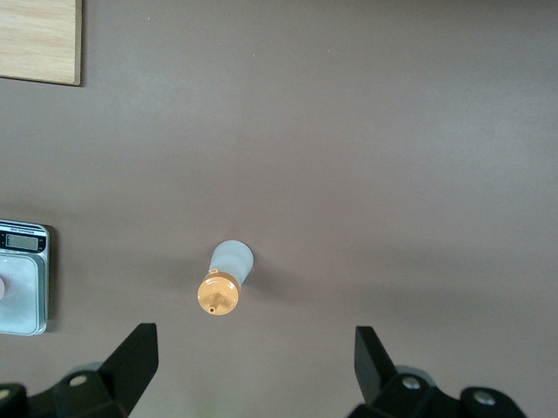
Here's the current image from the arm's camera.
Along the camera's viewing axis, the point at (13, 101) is 555 mm out.
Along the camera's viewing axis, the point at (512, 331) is 591 mm out.
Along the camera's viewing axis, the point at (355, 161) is 552 mm out.
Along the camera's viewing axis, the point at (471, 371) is 606 mm out.
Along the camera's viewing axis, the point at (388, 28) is 517 mm out.
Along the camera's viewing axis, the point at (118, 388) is 116 mm out.
